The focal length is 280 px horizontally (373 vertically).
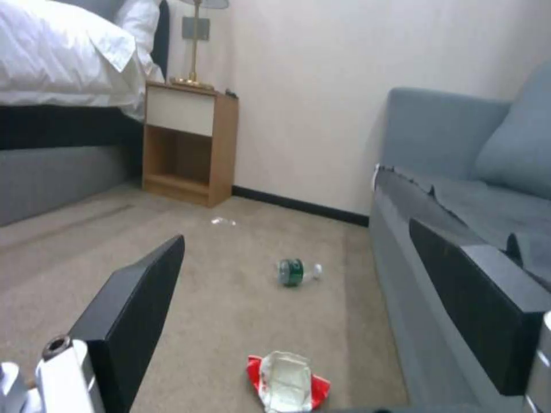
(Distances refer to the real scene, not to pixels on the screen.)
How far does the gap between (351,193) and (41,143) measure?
1.425 metres

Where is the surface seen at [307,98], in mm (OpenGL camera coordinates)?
(179, 445, -1595)

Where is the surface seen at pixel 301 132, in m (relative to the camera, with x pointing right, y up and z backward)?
(0.149, 0.305, -1.627)

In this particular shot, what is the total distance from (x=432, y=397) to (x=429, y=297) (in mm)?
113

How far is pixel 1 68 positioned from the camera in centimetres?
83.3

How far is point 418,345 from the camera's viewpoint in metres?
0.503

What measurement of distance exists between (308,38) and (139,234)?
3.769 feet

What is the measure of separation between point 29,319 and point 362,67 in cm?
153.2

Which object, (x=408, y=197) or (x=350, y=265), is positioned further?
(x=350, y=265)

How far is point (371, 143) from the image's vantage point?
61.19 inches

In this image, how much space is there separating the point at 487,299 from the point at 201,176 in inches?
69.19

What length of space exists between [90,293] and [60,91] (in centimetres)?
65.4

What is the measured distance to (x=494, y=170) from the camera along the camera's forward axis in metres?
1.074

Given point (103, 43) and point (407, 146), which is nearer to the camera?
point (103, 43)

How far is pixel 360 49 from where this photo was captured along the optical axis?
1.500 metres

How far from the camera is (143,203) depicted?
4.405ft

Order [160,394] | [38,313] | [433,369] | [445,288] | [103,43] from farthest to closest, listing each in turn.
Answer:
[103,43], [38,313], [160,394], [433,369], [445,288]

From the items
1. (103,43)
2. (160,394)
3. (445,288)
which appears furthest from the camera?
(103,43)

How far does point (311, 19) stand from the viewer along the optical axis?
1533 millimetres

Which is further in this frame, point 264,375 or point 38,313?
point 38,313

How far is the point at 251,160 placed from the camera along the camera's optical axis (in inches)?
67.38

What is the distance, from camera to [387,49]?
147.2cm

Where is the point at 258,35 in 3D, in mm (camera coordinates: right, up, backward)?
(-97, 718, -1608)
